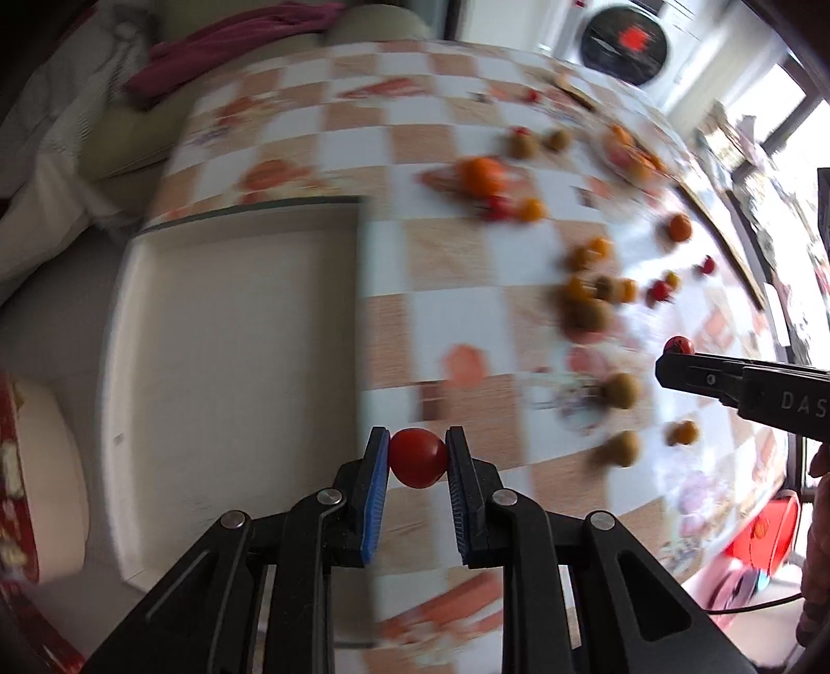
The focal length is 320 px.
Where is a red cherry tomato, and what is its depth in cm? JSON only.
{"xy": [417, 457], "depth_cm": 11.3}
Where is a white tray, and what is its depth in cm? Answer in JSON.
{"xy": [233, 322], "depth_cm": 20.0}
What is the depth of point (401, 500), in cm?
18.6
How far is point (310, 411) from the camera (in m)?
0.190
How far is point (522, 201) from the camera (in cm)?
24.6
